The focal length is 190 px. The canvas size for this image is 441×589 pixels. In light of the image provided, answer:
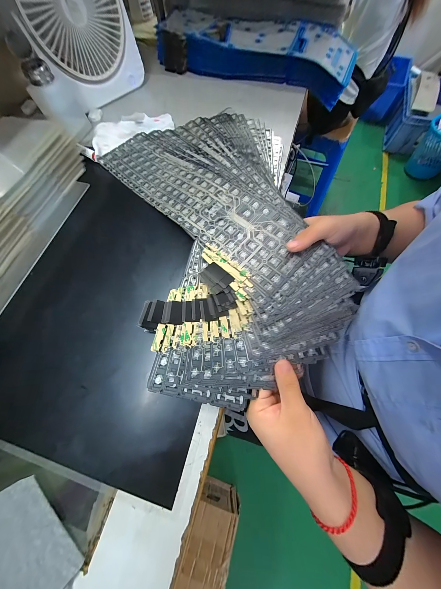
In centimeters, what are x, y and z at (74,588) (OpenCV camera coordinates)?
(-13.6, 27.4, 18.1)

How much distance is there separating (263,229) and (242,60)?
0.462 m

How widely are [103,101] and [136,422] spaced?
0.652 m

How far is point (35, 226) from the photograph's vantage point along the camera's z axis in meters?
0.320

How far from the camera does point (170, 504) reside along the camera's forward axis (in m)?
0.200

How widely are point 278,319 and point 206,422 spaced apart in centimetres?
14.6

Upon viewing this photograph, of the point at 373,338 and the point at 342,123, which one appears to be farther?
the point at 342,123

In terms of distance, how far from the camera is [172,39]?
436 millimetres

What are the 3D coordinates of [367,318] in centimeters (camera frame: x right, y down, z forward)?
(20.3, 3.4, 26.8)

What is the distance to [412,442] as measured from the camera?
0.191 meters

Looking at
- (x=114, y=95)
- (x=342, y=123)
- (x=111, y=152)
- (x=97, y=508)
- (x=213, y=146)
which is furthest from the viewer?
(x=342, y=123)

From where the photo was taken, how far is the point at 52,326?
26.6 cm

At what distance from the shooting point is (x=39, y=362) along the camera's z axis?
0.824ft

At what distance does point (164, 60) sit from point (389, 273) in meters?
0.690

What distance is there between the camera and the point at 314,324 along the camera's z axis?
23.3cm

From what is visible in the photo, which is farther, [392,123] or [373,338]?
[392,123]

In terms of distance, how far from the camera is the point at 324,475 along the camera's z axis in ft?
0.604

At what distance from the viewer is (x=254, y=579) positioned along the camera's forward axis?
819mm

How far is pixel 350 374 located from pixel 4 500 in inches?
17.54

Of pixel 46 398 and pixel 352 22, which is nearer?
pixel 46 398

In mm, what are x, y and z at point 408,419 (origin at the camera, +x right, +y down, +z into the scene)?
(190, 126, 196)

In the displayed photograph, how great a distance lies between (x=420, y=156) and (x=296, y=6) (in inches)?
67.57

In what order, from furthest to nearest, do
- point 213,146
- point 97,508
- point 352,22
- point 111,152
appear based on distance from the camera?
point 352,22
point 111,152
point 213,146
point 97,508
